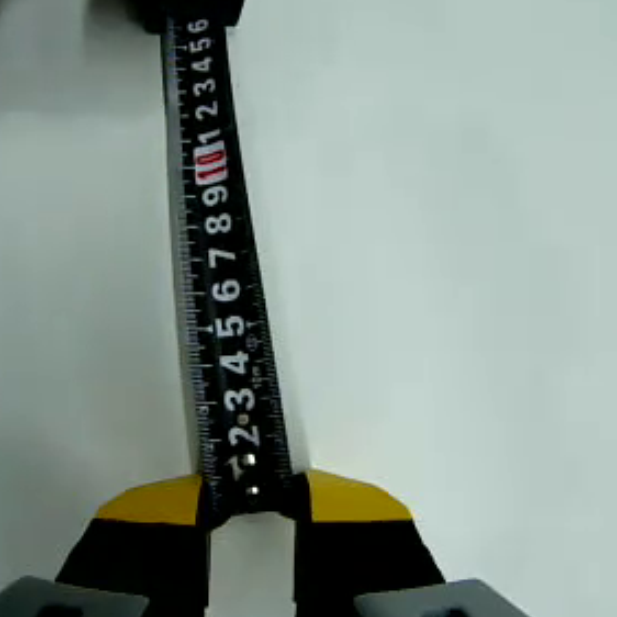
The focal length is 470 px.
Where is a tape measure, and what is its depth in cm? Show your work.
Pixel: (227, 337)
Endpoints: (178, 274), (258, 264)
Size in pixels = √((258 - 178)² + (274 - 264)²) = 81 px
True size ≈ 2.2 cm
Depth = focal length · true size / size in pixels = 470 · 2.2 / 81 = 12.8 cm
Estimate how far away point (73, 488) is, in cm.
12.3
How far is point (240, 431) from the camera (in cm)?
10.9
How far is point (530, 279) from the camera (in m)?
0.145
